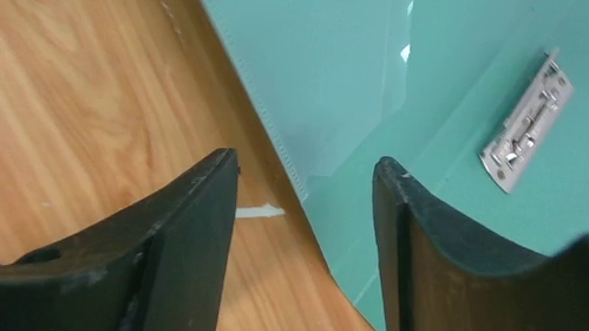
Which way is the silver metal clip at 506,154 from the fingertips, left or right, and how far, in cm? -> 10.9cm right, more or less.
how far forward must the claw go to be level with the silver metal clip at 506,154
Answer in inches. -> 3.1in forward.
